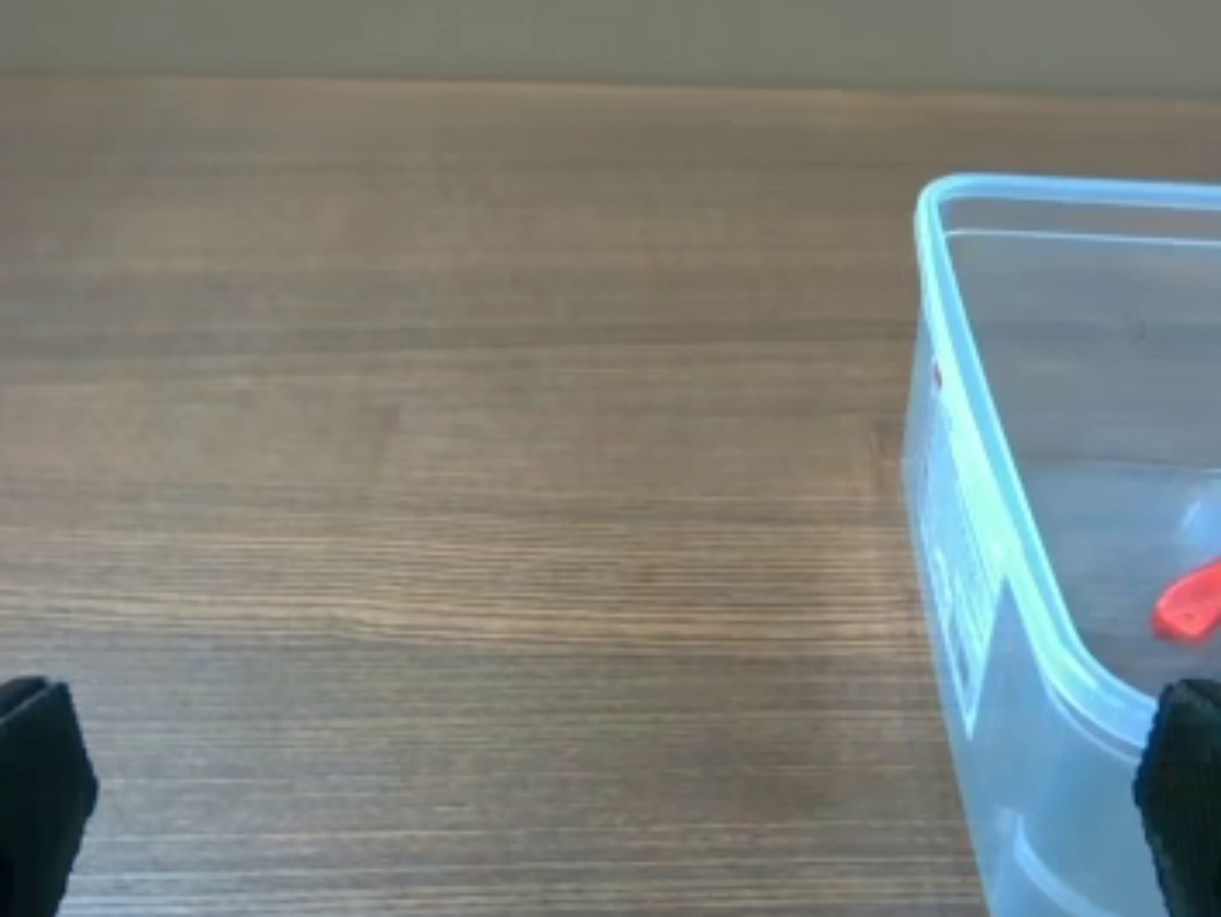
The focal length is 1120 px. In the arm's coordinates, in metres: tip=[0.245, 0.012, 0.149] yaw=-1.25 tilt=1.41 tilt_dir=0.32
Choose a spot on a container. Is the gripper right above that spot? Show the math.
Container: pixel (1177, 329)
Going straight down, the gripper lands: below the picture
Gap right in the picture ≈ 0.165 m
Gap up in the picture ≈ 0.212 m
Picture right, in the arm's axes = (cos(yaw), sin(yaw)) = (cos(-1.25), sin(-1.25)) = (0.315, -0.949)
Picture up, in the arm's axes = (-sin(yaw), cos(yaw)) = (0.949, 0.315)
Move = gap right × picture right + gap up × picture up = 0.165 × (0.315, -0.949) + 0.212 × (0.949, 0.315) = (0.253, -0.090) m
Goal = tip + move = (0.245, 0.012) + (0.253, -0.090) = (0.498, -0.078) m
Distance to move = √(0.253² + (-0.090)²) = 0.269 m
Lined up (within 0.02 m)? 0.269 ≥ 0.02, so no
